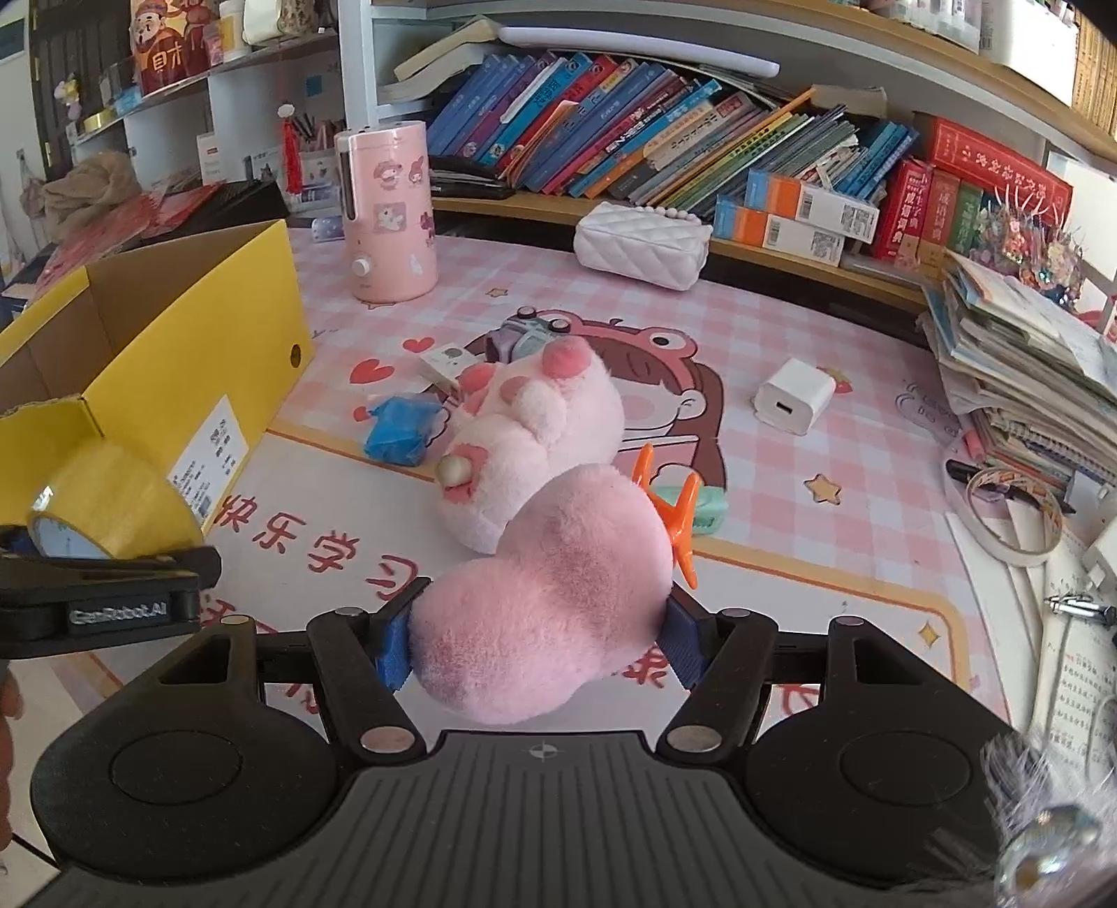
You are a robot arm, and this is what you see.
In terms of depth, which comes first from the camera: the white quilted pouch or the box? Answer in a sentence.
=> From the camera's viewpoint, the closer of the white quilted pouch and the box is the box.
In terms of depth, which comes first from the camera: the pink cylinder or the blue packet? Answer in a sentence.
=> From the camera's viewpoint, the closer of the pink cylinder and the blue packet is the blue packet.
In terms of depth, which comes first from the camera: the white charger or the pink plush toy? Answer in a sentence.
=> From the camera's viewpoint, the closer of the white charger and the pink plush toy is the pink plush toy.
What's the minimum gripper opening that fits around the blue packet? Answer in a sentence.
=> Measured across, the blue packet comes to 34 mm.
